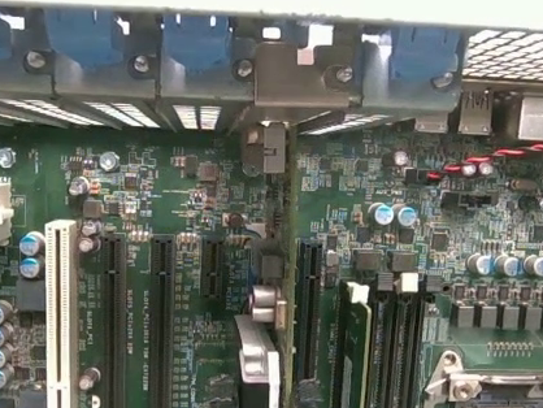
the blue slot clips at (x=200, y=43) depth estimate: 9.2 cm
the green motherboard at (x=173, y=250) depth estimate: 21.0 cm
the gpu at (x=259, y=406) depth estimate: 14.1 cm
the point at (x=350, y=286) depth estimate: 21.1 cm
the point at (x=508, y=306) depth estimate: 23.0 cm
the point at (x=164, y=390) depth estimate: 21.7 cm
